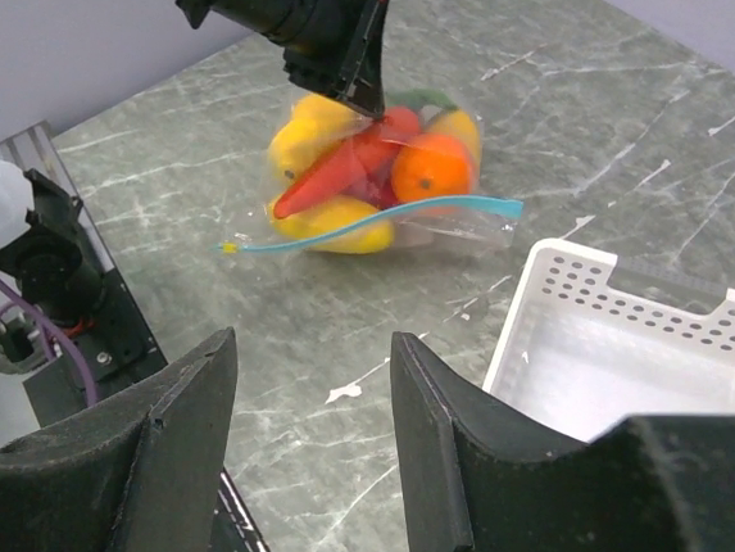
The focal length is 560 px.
In terms of distance from the camera, does point (366, 226) exceed point (214, 435)? Yes or no?
yes
closest to cam between the carrot at pixel (327, 173) and point (32, 232)?
point (32, 232)
Farther one, point (135, 312) or point (511, 479)?
point (135, 312)
Could you estimate how far point (17, 371) is from the camera, in inches? Number only.
20.5
Report the depth value at point (590, 387). I need it in inches. Number only.
19.1
how far is it the carrot at pixel (327, 173) to point (590, 387)
I need it in inches. Number only.
11.7
